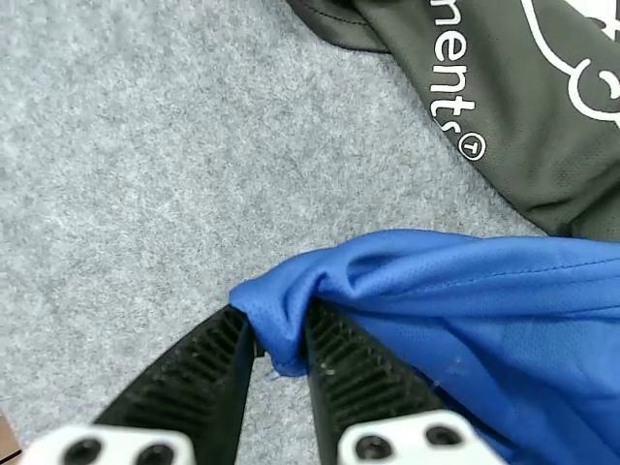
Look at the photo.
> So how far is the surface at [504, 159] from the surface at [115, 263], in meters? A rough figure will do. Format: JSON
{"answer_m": 0.18}
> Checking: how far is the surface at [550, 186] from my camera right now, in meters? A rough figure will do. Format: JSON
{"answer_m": 0.18}
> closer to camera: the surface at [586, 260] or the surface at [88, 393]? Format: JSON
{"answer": "surface at [586, 260]"}
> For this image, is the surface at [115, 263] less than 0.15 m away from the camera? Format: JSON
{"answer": false}
